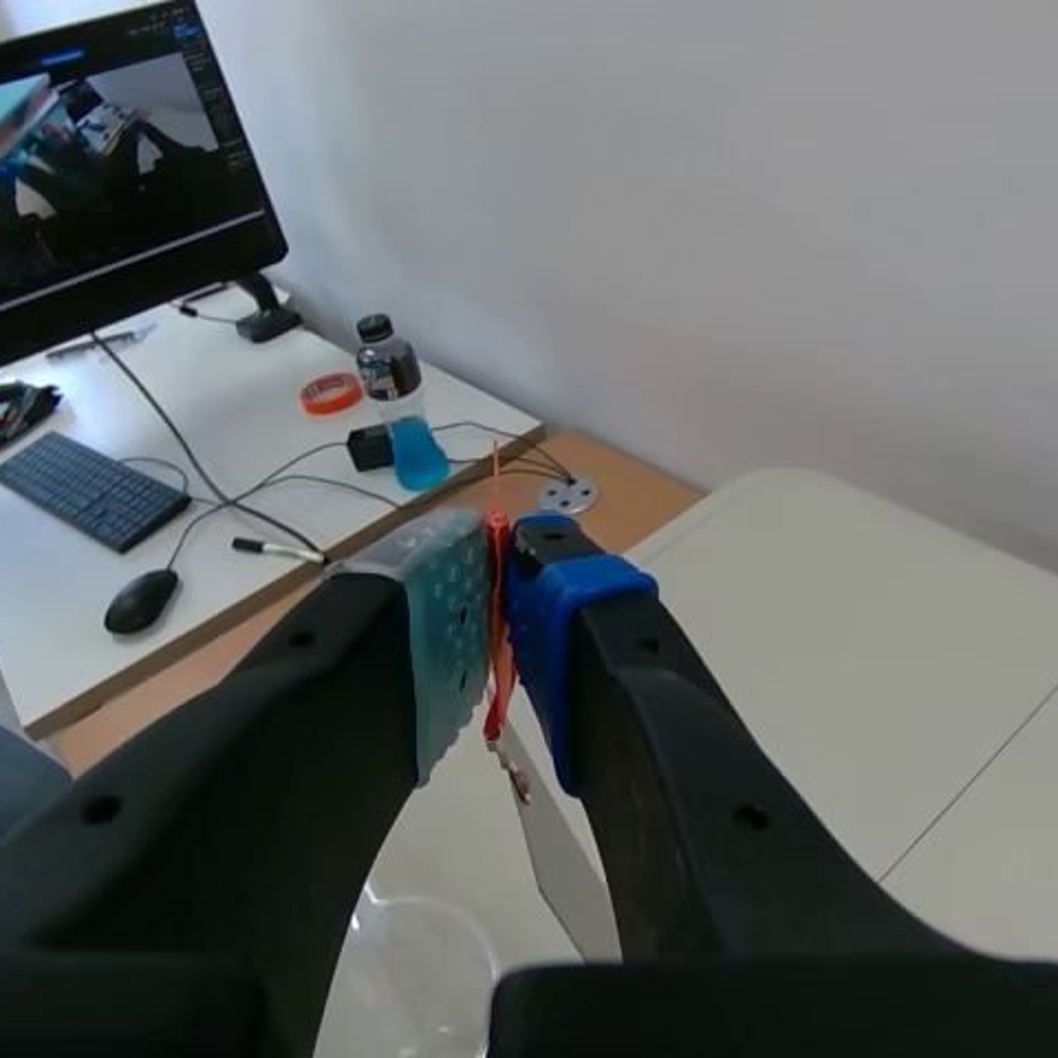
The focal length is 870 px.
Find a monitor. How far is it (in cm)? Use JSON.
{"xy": [65, 181], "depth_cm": 114.5}
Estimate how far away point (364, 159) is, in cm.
122.9
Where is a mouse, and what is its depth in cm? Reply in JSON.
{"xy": [142, 600], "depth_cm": 97.2}
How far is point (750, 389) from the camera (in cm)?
87.1
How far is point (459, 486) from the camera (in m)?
1.099
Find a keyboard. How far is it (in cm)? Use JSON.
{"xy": [117, 505], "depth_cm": 115.1}
